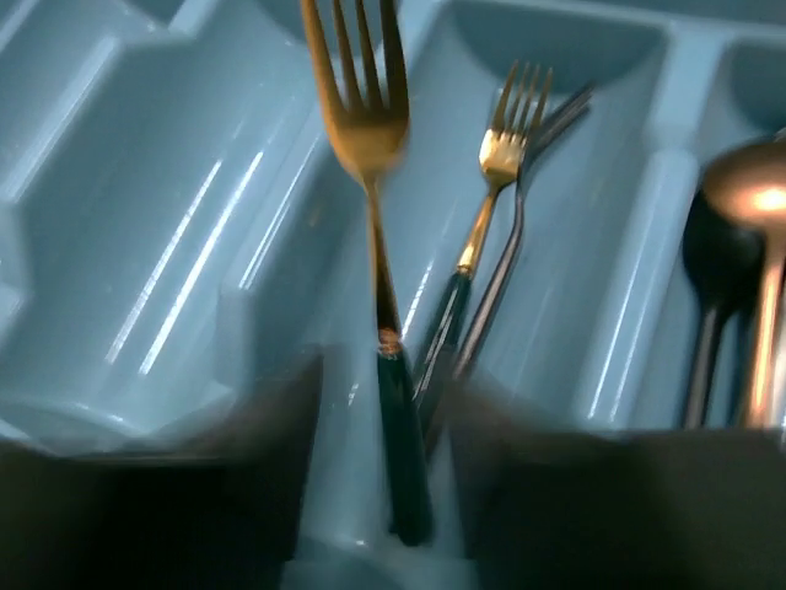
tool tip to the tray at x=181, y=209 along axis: 109 mm
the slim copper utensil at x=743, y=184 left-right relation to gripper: Right
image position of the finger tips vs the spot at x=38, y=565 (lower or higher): Higher
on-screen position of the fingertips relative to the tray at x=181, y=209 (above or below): Below
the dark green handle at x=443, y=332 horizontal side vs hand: Right
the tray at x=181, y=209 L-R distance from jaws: 104 mm to the left
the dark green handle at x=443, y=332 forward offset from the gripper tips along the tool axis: 40 mm
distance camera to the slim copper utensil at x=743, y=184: 178 mm
